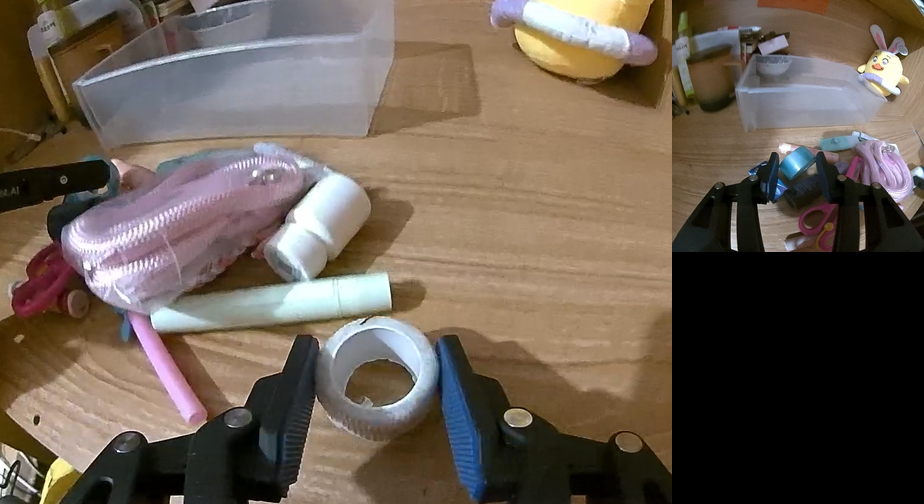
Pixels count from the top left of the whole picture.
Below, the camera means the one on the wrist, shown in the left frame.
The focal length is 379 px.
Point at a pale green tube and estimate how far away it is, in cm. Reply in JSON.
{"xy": [272, 309], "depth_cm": 14.8}
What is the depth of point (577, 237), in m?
0.176
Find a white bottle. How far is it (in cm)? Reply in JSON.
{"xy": [327, 223], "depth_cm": 16.0}
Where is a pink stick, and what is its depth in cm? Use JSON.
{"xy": [167, 367], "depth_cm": 13.2}
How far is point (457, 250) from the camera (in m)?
0.176
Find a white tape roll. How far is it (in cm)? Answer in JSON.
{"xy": [378, 379], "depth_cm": 13.7}
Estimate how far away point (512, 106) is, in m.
0.265
